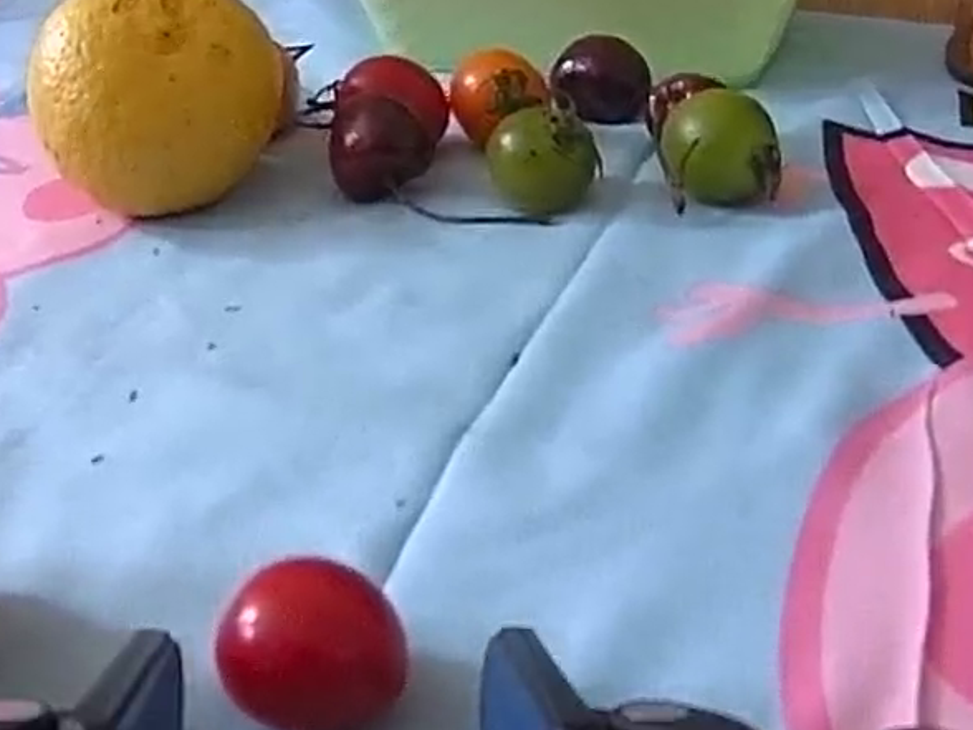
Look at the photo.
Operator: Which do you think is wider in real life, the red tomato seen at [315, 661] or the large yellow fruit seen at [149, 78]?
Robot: the large yellow fruit
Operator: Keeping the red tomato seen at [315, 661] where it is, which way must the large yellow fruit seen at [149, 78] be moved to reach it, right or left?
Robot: right
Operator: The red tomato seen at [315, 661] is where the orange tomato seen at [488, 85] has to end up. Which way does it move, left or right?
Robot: left
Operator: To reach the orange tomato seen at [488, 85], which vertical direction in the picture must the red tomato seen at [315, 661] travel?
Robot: up
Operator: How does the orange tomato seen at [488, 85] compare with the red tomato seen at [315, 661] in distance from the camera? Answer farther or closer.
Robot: farther
